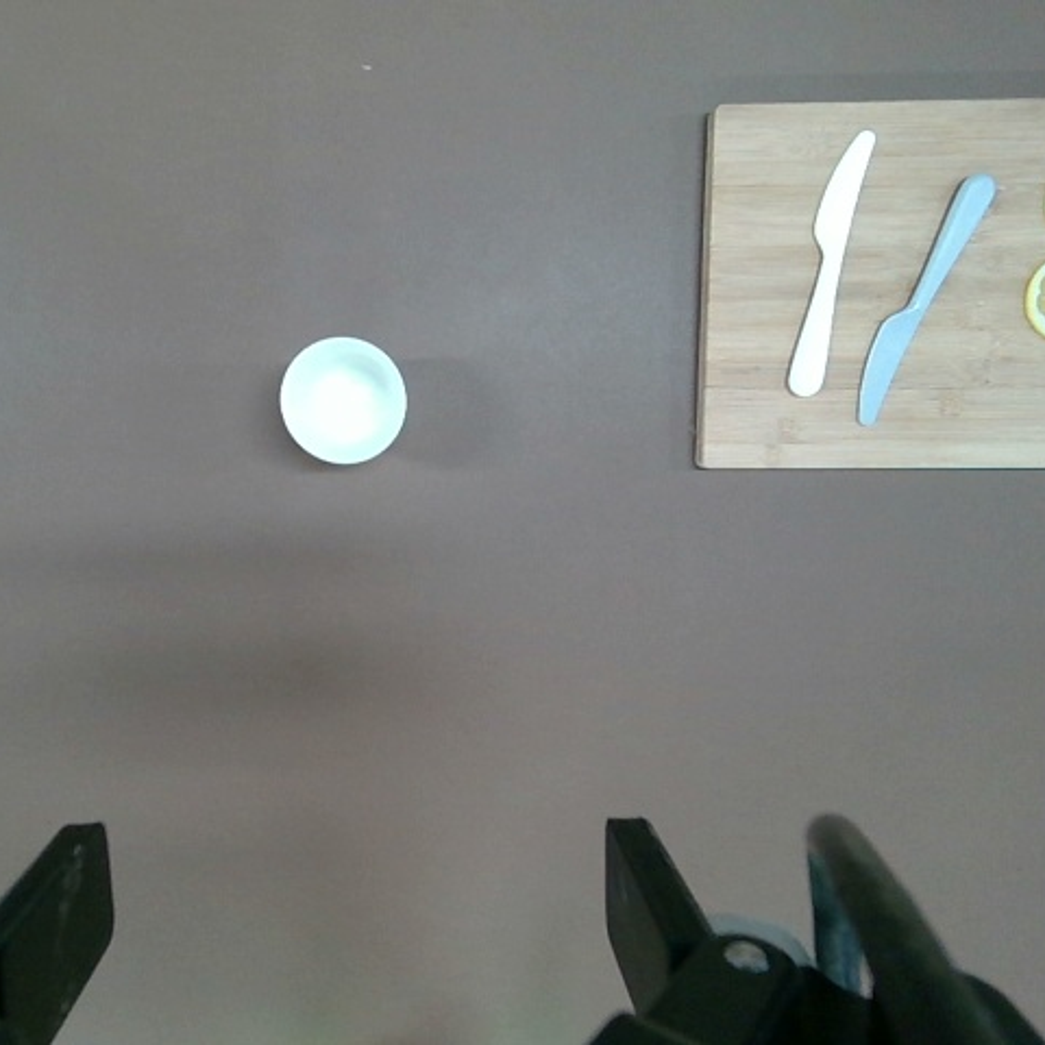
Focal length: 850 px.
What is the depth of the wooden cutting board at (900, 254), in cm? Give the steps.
Actual size ~ 23.8 cm
Opposite edges: (900, 103), (900, 466)
Size in pixels = 466 - 103 = 363 px
Distance = focal length * actual size / size in pixels = 850 * 23.8 / 363 = 55.7 cm
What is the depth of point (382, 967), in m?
0.647
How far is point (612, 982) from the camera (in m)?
0.644
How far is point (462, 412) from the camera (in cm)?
59.1
